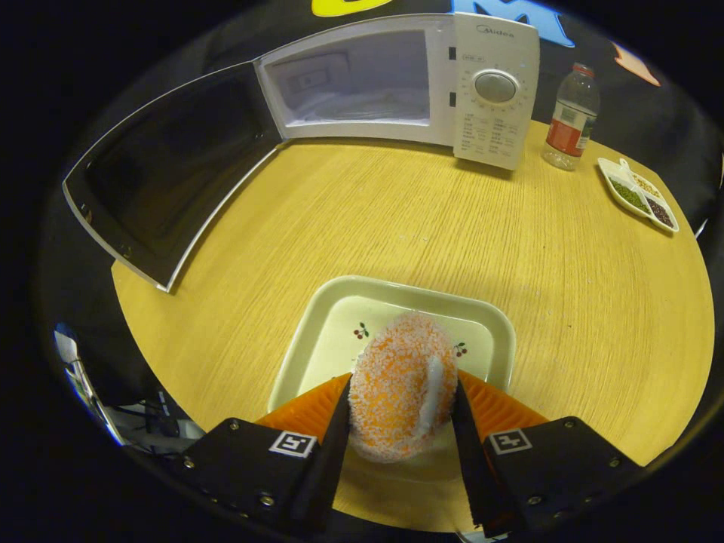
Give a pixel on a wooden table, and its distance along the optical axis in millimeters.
(557,286), 148 millimetres
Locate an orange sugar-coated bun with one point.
(402,385)
